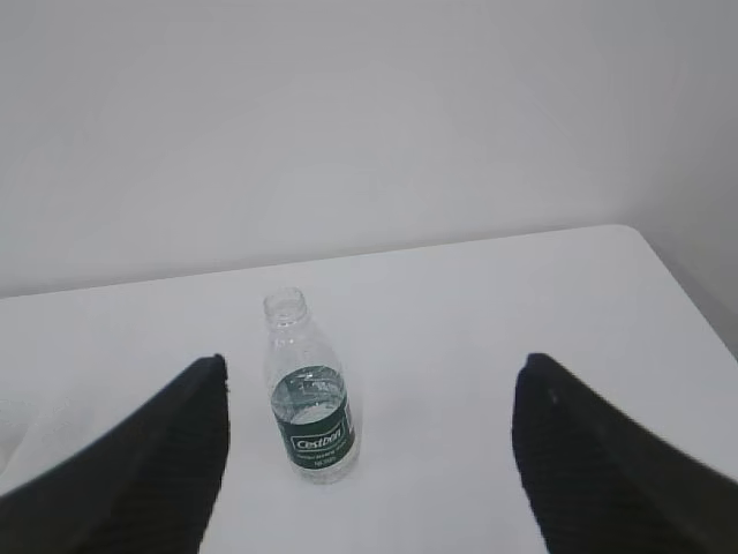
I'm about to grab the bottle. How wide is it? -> 5.6 centimeters
